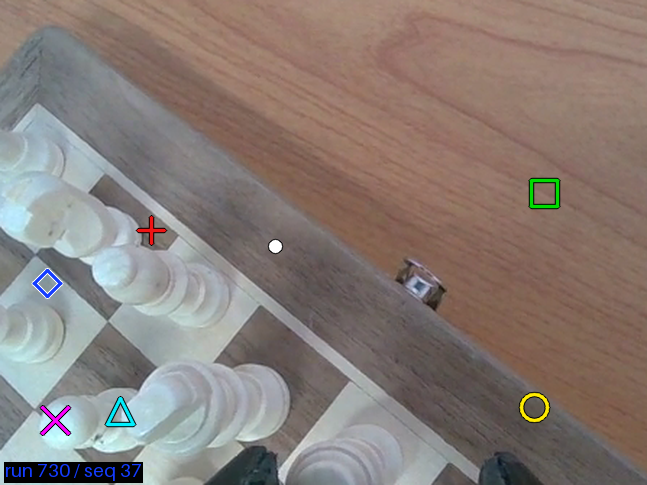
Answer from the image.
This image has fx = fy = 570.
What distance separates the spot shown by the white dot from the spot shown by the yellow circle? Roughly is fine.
8 cm
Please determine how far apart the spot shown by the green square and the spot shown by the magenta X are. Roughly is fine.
14 cm
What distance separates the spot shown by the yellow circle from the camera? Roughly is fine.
13 cm
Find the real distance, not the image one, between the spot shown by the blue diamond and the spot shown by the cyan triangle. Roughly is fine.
5 cm
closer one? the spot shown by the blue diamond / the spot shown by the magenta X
the spot shown by the magenta X
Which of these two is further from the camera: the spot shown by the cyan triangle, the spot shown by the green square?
the spot shown by the green square
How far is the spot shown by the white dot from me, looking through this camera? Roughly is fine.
15 cm
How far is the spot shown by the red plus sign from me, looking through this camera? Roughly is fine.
16 cm
